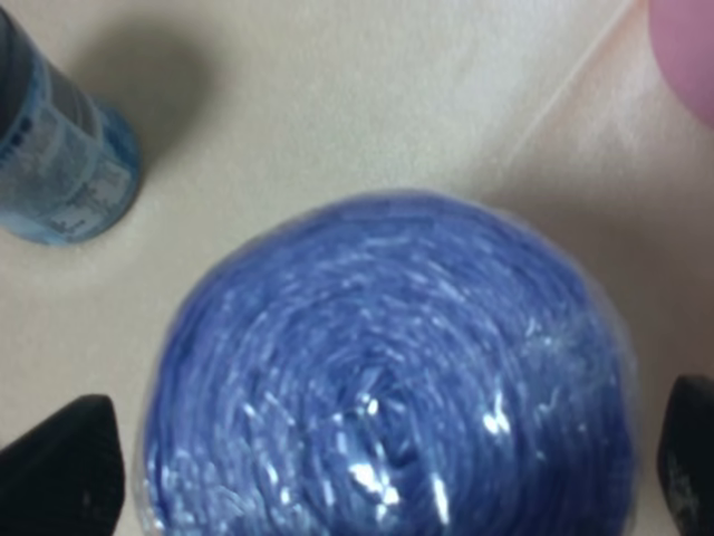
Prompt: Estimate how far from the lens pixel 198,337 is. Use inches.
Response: Its depth is about 3.5 inches.

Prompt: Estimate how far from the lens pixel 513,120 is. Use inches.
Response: Its depth is about 8.1 inches.

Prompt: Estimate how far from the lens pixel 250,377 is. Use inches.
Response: Its depth is about 3.4 inches.

